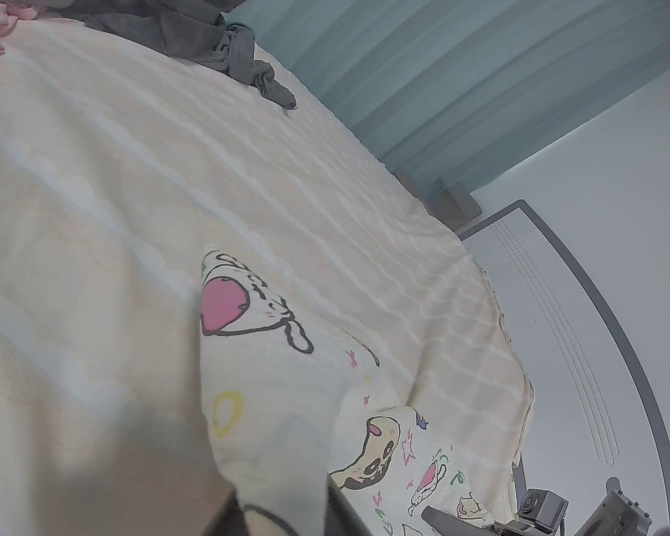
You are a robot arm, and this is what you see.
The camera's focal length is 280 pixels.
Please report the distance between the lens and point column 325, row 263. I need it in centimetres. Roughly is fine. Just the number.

29

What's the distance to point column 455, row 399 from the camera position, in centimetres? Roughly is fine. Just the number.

38

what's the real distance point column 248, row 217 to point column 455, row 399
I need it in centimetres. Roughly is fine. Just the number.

38

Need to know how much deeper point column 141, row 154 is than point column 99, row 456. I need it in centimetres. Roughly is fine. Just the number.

11

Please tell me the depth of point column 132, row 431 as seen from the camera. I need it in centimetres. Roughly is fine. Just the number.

8

